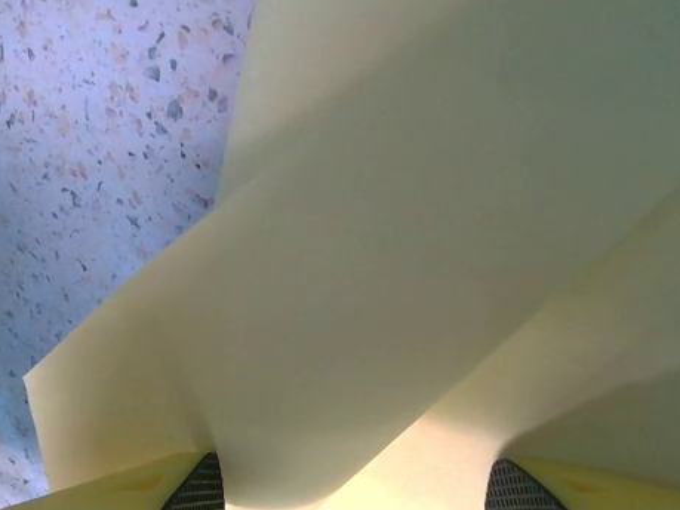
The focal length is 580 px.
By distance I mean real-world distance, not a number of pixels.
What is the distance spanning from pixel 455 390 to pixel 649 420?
0.027 meters

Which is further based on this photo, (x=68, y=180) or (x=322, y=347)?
(x=68, y=180)

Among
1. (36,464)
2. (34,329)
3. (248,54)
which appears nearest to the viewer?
(248,54)

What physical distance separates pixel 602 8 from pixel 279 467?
8.7 centimetres

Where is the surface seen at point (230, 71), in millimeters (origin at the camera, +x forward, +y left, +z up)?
(92, 17, 29)

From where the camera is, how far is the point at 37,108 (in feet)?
0.390

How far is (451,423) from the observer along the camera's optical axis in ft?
0.295

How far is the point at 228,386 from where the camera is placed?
10.7cm

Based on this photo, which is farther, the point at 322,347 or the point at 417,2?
the point at 322,347

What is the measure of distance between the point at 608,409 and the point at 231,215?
64 millimetres

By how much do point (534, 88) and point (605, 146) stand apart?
1.1cm

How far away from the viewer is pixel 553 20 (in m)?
0.066

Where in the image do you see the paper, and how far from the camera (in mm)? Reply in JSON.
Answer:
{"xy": [473, 202], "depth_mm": 77}

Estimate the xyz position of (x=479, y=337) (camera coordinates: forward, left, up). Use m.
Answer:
(0.082, -0.020, -0.012)

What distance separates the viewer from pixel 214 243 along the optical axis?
0.101 m

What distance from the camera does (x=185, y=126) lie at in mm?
100

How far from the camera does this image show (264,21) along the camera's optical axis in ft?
0.279

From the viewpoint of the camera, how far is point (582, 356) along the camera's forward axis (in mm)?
77
